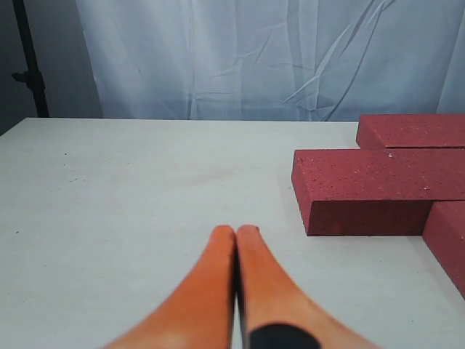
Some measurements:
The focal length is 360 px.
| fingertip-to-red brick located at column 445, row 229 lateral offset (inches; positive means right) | 8 |
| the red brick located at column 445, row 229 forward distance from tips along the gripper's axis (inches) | 8 |
